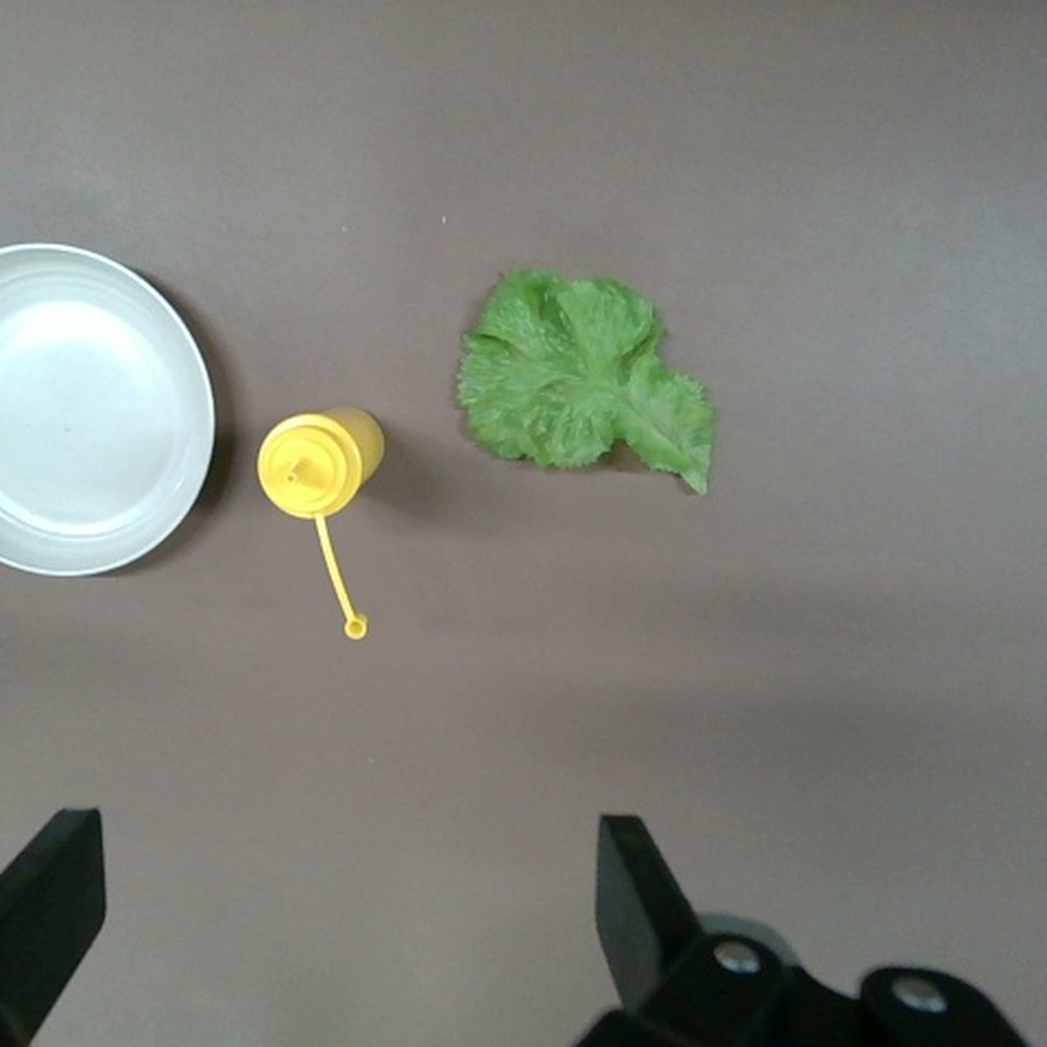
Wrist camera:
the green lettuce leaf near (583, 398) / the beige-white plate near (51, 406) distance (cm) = 33
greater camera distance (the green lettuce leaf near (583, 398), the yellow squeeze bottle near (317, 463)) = green lettuce leaf
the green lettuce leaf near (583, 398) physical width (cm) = 15
